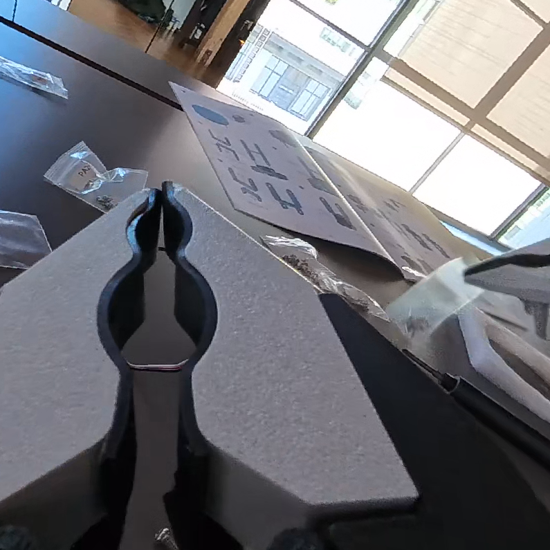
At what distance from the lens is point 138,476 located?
0.20 meters

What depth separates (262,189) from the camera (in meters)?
0.53

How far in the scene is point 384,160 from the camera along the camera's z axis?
4.83 meters

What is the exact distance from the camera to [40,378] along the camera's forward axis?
76mm

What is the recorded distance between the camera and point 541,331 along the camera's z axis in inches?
16.72

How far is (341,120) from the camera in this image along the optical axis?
4.43 metres

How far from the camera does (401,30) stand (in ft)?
13.49
